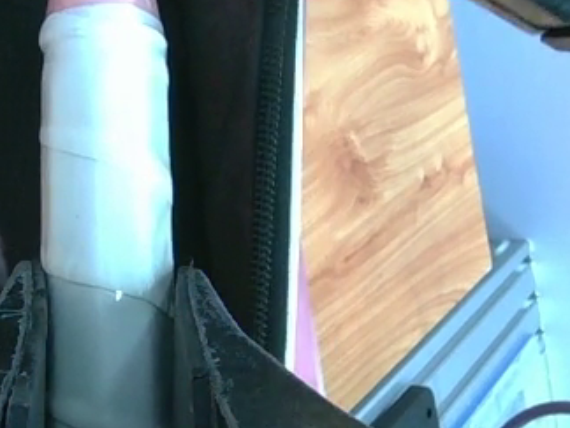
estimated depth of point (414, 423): 0.436 m
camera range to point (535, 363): 0.627 m
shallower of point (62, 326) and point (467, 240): point (62, 326)
